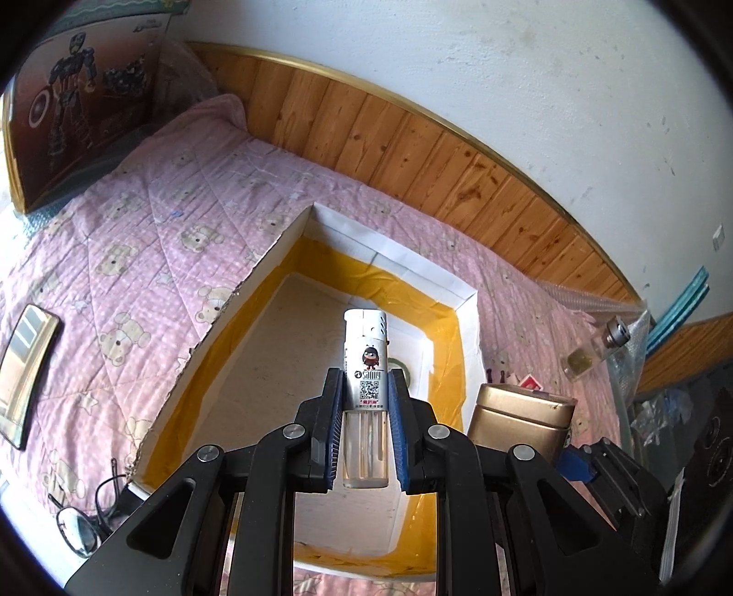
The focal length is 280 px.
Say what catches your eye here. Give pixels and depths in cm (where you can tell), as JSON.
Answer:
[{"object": "white lighter", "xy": [367, 362], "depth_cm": 12.1}, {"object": "gold tin", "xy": [522, 417], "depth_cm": 9.5}, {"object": "open white box", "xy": [465, 303], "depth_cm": 33.2}, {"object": "glass bottle", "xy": [596, 351]}, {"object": "phone", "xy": [25, 374]}]

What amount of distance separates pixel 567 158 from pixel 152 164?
89.9cm

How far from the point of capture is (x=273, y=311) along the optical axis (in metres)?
0.330

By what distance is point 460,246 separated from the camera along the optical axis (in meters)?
0.634

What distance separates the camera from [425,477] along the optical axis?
0.216ft

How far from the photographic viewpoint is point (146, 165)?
0.377 metres

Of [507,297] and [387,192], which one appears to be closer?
[507,297]

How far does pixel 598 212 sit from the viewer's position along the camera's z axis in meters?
0.534

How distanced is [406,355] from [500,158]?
1.641 ft

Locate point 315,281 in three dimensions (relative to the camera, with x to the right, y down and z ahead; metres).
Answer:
(-0.063, -0.030, 0.370)

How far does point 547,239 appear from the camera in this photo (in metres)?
0.631

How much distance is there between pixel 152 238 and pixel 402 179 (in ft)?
1.752

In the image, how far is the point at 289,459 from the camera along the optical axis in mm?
70

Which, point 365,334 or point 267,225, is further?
point 267,225

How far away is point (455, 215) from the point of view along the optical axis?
654 mm

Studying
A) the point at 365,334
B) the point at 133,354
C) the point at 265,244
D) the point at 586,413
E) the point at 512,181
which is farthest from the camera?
the point at 512,181

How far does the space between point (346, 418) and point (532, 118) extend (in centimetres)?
67.7

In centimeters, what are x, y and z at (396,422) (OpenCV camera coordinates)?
(1.2, 4.1, 9.1)
